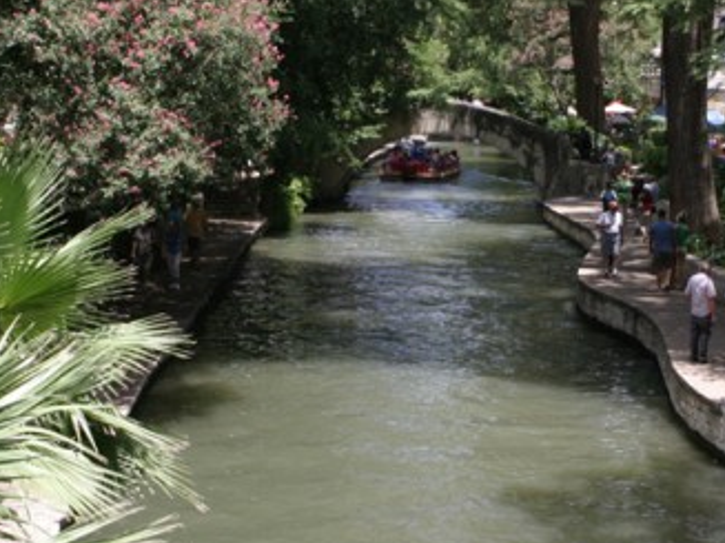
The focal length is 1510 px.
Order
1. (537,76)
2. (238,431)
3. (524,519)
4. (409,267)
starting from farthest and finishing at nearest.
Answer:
1. (537,76)
2. (409,267)
3. (238,431)
4. (524,519)

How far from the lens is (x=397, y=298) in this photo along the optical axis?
93.3 feet

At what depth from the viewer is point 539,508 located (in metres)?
15.3

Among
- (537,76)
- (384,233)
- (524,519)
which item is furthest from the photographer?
(537,76)

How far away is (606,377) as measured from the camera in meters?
21.8

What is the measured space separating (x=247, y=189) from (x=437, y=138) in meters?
41.4

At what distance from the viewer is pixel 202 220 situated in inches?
1181

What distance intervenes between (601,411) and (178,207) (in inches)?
384

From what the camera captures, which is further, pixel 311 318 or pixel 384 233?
pixel 384 233

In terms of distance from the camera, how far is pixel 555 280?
31.3m

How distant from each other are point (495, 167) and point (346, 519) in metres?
51.7

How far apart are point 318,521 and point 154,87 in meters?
7.43

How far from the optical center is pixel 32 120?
19563 mm

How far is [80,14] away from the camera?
64.7ft

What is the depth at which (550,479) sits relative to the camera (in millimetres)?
16429

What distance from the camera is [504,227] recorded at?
136ft

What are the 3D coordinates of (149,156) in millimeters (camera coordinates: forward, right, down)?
(19644, -2758, -1500)

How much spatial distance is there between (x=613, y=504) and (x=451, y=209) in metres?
30.7

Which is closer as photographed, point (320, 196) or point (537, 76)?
point (320, 196)

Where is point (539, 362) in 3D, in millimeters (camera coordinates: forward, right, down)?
(22790, 2685, 1373)

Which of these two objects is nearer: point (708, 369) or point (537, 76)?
point (708, 369)

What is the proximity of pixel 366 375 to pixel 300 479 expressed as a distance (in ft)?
17.4

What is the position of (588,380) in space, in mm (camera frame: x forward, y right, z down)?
(21630, 3251, 1559)
